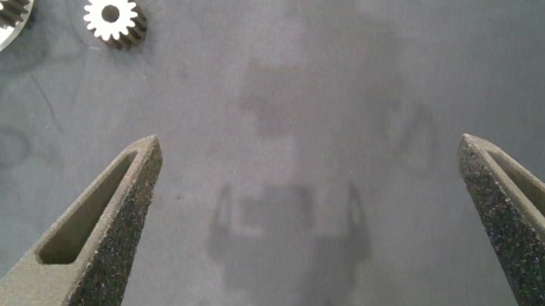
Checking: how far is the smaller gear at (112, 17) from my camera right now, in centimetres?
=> Around 31.6 cm.
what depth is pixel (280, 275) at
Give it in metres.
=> Estimated at 0.316 m.
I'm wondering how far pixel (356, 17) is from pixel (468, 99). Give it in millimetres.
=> Around 119 mm.
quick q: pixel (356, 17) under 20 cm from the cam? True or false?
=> False.
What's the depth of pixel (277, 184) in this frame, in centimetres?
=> Roughly 32.1 cm from the viewpoint.
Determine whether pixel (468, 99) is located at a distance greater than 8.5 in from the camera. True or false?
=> True.
